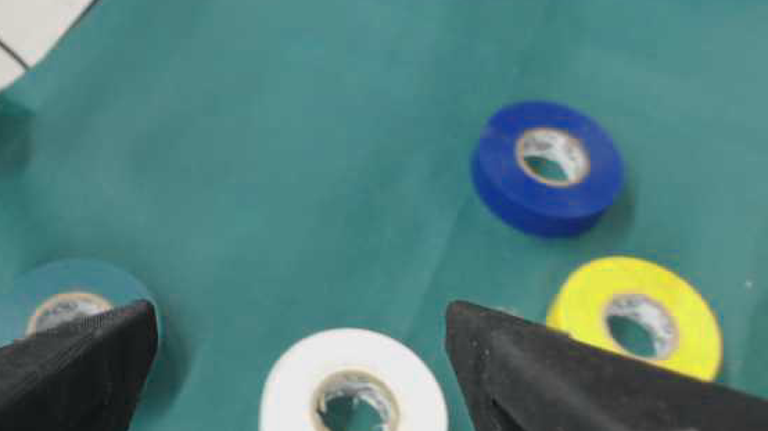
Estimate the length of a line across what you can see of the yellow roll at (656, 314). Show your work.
Actual size ~ 7.3 cm
Edges: (563, 285), (720, 335)
Size in the image = sqrt((720 - 563)**2 + (335 - 285)**2) = 165 px
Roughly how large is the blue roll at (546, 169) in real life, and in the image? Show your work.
Actual size ~ 7.2 cm
Edges: (480, 140), (614, 199)
Size in the image = sqrt((614 - 480)**2 + (199 - 140)**2) = 146 px
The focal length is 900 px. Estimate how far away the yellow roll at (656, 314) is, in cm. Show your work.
Depth = focal length * actual size / size in the image = 900 * 7.3 / 165 = 39.8 cm
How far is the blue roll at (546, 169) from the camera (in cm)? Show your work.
Depth = focal length * actual size / size in the image = 900 * 7.2 / 146 = 44.4 cm
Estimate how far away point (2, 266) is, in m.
0.40
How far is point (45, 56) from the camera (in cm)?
47.3
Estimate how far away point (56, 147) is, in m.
0.44
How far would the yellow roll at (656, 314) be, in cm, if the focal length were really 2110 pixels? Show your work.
Depth = focal length * actual size / size in the image = 2110 * 7.3 / 165 = 93.4 cm
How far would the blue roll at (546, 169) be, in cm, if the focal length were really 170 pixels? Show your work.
Depth = focal length * actual size / size in the image = 170 * 7.2 / 146 = 8.4 cm
